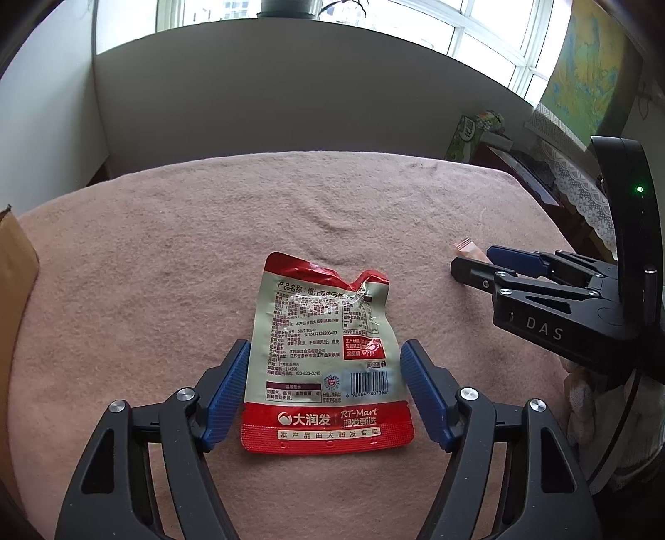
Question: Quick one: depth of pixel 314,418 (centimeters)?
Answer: The distance from the camera to pixel 314,418 is 9.9cm.

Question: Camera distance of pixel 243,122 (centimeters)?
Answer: The range from the camera to pixel 243,122 is 55.6cm.

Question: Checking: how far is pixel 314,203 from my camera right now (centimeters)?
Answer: The depth of pixel 314,203 is 19.5cm.

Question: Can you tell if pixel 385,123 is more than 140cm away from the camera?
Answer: nope

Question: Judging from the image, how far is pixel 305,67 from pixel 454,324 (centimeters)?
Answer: distance from pixel 305,67 to pixel 454,324 is roughly 65.9cm

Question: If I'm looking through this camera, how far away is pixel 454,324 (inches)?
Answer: Looking through the camera, pixel 454,324 is about 5.8in away.

